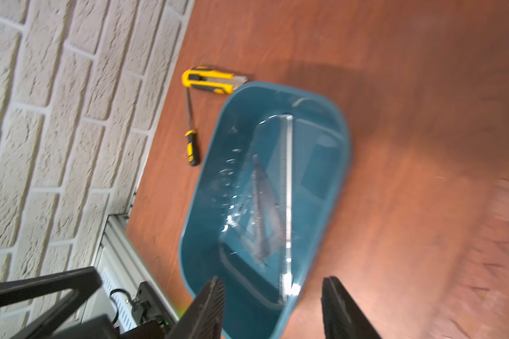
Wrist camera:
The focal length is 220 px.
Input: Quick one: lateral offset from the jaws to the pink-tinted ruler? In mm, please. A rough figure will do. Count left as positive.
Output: -166
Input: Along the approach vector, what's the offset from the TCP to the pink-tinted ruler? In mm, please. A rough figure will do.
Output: 61
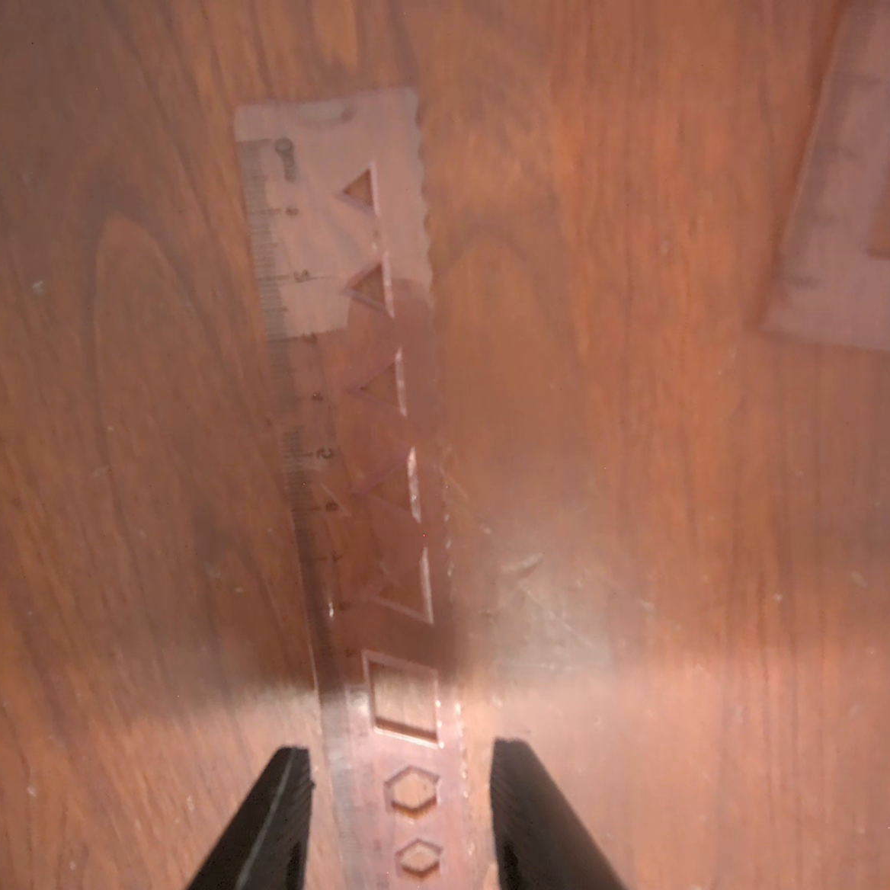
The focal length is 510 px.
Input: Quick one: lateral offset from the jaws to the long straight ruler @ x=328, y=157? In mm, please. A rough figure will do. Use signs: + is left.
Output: 14
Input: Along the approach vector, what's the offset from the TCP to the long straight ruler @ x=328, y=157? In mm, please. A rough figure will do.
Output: 42
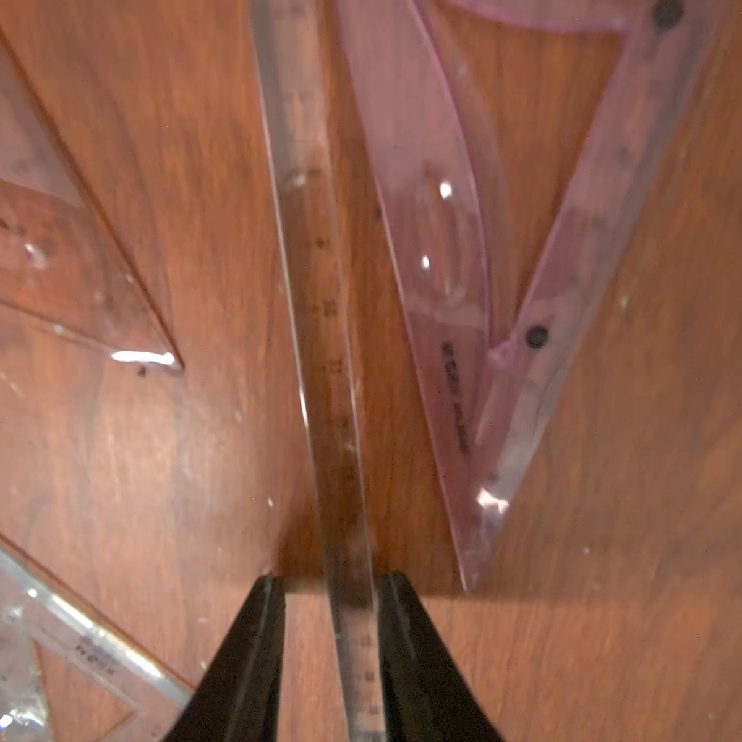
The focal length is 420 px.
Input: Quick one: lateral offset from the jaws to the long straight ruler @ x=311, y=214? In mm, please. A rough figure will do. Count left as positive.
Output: 6
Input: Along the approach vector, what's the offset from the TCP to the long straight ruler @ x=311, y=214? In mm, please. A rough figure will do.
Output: 14
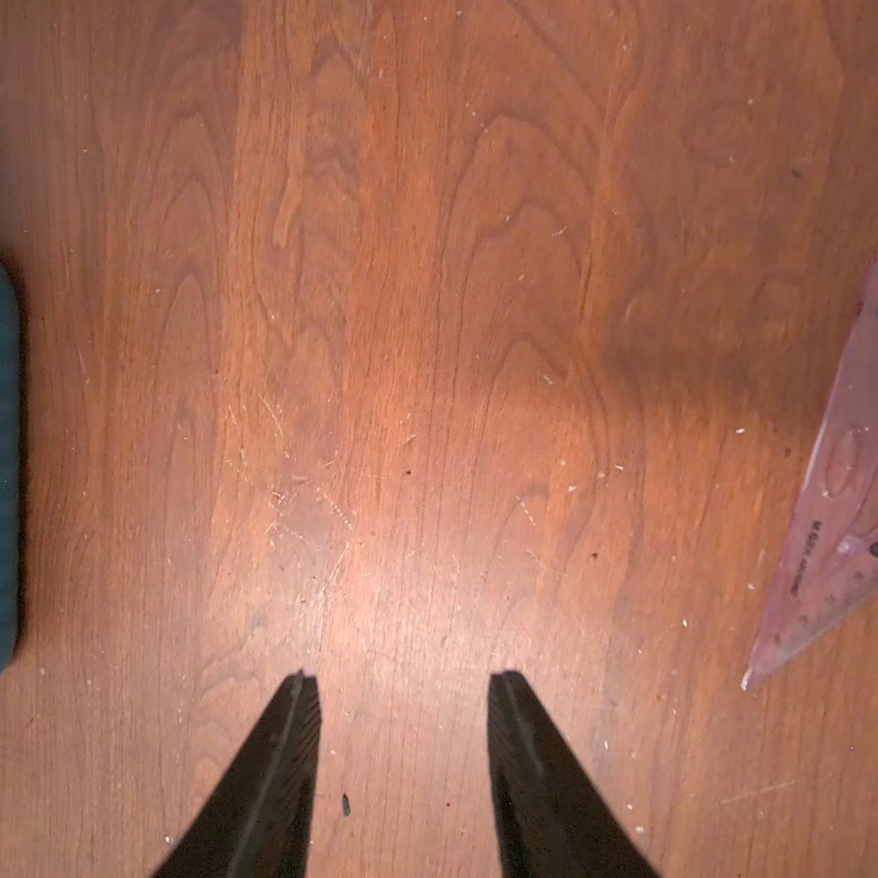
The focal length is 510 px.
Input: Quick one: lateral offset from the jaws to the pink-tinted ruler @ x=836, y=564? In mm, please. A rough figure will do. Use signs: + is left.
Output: -131
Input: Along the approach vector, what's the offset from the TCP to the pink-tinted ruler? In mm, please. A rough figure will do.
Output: 61
